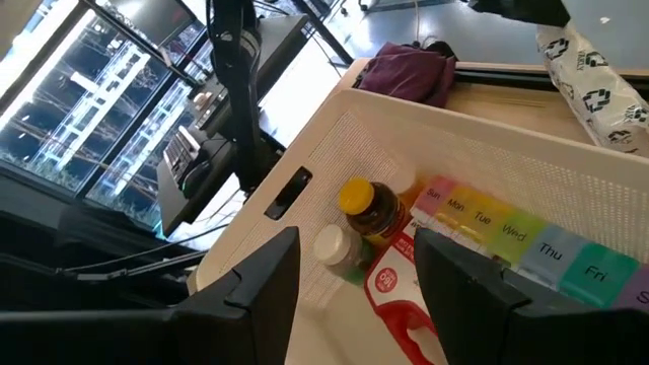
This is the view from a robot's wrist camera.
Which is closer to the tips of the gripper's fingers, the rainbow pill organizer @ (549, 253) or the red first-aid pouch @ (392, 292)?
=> The rainbow pill organizer
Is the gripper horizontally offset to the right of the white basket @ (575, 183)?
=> No
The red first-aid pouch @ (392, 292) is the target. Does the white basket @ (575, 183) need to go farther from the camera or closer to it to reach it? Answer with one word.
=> Farther
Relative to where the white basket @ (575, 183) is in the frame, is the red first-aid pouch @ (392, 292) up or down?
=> Down
